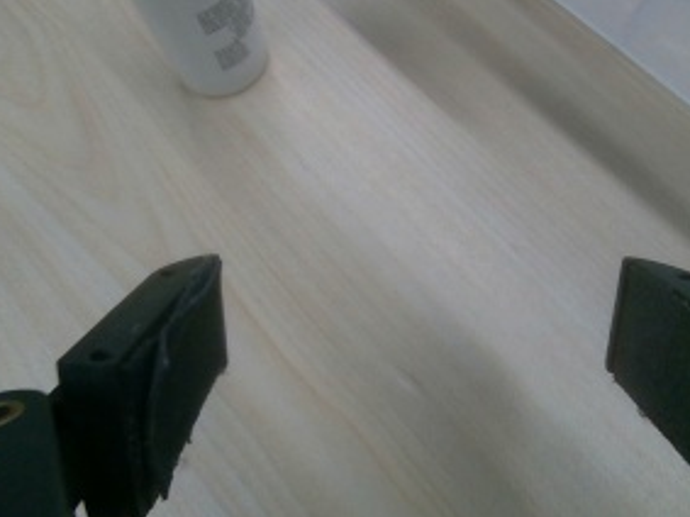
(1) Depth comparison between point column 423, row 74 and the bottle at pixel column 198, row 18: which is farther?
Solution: That would be point column 423, row 74.
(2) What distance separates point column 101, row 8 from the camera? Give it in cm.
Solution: Its depth is about 18.7 cm.
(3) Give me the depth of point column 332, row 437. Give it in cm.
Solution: Somewhere near 14.2 cm.
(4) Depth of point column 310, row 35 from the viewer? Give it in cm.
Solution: Estimated at 17.7 cm.
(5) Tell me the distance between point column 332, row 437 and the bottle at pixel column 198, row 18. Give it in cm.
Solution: 11.6 cm
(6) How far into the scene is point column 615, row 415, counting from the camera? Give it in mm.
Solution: The camera is 138 mm from point column 615, row 415.
